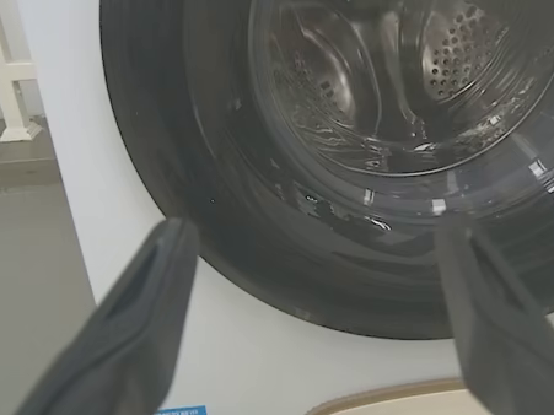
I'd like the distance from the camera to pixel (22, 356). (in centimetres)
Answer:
Around 83.0 centimetres.
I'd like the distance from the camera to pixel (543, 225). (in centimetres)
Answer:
Around 46.7 centimetres.
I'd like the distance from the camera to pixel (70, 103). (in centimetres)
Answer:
Around 42.0 centimetres.
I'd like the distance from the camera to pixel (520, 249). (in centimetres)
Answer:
Around 47.4 centimetres.
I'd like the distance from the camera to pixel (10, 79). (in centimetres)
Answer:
Around 106.8 centimetres.
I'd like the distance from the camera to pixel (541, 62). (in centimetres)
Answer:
Around 45.4 centimetres.
